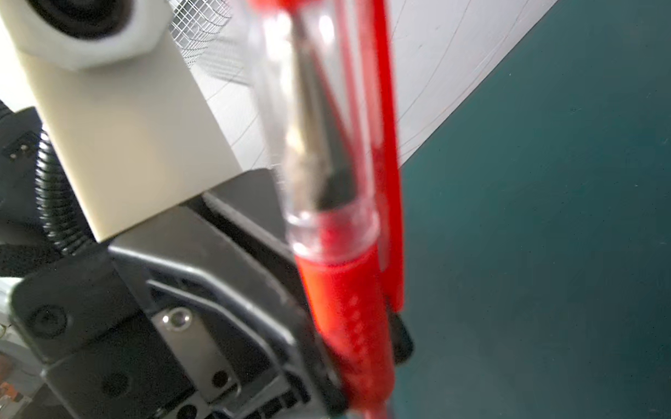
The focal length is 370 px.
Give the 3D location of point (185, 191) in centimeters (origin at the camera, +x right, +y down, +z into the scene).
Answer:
(-5.0, -0.5, 13.5)

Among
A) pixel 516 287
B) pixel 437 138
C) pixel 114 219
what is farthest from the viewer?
pixel 437 138

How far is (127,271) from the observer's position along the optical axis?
10.6 cm

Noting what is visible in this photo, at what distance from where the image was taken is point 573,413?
0.682 feet

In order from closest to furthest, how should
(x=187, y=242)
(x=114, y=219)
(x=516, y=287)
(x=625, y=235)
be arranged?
(x=187, y=242), (x=114, y=219), (x=625, y=235), (x=516, y=287)

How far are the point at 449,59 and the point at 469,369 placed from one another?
0.504 m

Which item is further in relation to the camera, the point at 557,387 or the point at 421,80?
the point at 421,80

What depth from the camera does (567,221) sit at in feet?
0.995

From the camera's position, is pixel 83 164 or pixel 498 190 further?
pixel 498 190

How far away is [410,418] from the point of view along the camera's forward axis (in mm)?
298

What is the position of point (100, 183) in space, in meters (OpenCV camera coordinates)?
(-0.069, -0.006, 0.122)

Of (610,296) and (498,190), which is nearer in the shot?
(610,296)

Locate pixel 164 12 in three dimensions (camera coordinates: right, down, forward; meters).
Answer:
(-0.047, -0.051, 0.116)

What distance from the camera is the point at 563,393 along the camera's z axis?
21.9cm

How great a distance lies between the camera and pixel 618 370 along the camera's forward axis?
204mm

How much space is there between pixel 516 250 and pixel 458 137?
26.3 centimetres

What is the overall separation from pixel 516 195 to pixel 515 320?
0.466ft

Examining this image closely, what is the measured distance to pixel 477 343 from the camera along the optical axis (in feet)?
0.964

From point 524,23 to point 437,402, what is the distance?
0.603 m

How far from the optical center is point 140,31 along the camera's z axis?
0.113 metres

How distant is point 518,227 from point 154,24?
329 millimetres

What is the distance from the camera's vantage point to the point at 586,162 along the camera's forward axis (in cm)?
32.8

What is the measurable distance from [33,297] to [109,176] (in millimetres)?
37
